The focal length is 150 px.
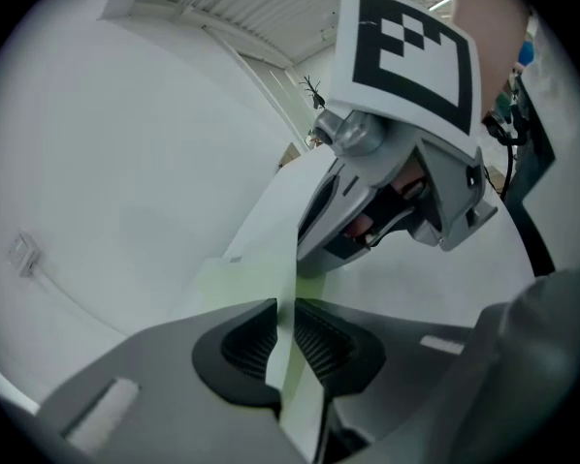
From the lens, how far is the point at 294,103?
2.513 meters

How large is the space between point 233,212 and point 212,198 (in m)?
0.105

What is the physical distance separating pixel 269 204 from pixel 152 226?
1.234 feet

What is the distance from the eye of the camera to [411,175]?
0.069m

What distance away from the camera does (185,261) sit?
40.7cm

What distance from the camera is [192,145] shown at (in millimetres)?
487

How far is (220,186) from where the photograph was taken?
1.874 feet

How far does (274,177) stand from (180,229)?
436mm

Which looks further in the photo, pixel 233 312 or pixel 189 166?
pixel 189 166

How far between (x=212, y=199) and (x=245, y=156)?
0.358 m

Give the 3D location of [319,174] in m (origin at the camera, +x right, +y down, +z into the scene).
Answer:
(0.086, -0.166, 0.401)

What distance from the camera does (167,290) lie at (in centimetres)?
34.1

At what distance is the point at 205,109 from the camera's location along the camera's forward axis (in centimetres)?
55.2

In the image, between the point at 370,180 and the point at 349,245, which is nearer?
the point at 370,180

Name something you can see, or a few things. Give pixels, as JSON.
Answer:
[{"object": "sheet", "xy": [292, 371]}]

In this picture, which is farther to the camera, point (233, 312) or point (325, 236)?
point (325, 236)

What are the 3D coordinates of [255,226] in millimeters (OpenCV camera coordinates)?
(-105, -18, 439)

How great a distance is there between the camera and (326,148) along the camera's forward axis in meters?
0.507
